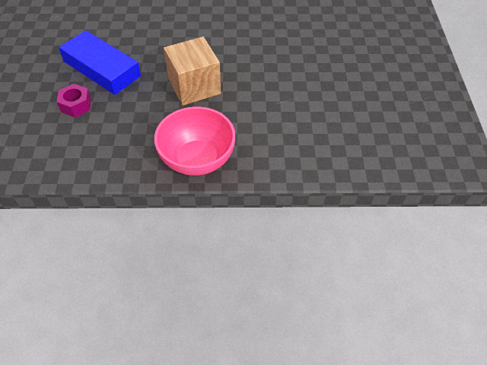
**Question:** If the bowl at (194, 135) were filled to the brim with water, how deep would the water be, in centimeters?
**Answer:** 3.1

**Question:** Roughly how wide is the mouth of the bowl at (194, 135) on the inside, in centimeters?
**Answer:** 7.5

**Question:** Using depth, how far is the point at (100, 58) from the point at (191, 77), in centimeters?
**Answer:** 12.2

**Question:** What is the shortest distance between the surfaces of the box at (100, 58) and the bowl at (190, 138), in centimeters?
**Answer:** 9.8

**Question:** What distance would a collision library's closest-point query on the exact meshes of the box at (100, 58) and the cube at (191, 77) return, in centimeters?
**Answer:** 3.4

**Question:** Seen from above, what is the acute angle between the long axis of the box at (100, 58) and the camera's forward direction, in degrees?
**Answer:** 52

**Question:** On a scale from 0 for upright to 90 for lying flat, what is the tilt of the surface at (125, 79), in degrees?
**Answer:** 0

